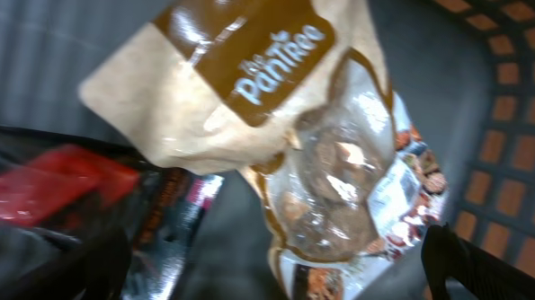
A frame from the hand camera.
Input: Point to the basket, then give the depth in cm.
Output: (x=516, y=111), 22 centimetres
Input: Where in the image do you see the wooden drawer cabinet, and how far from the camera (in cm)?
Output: No wooden drawer cabinet in view.
